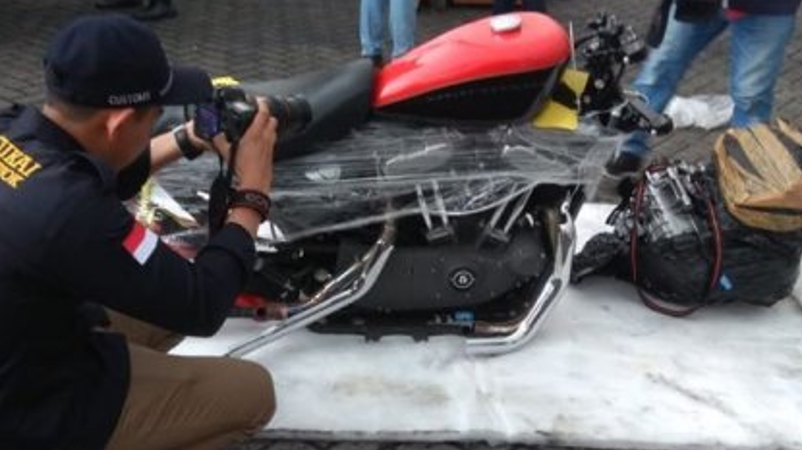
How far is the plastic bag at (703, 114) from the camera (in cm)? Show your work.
Endpoints: (665, 112), (733, 112)
Actual span ~ 37.6 cm
Apparent span = 733 - 665 = 68 px
Focal length ~ 980 px
Distance from the camera = focal length * actual span / apparent span = 980 * 37.6 / 68 = 541.9 cm
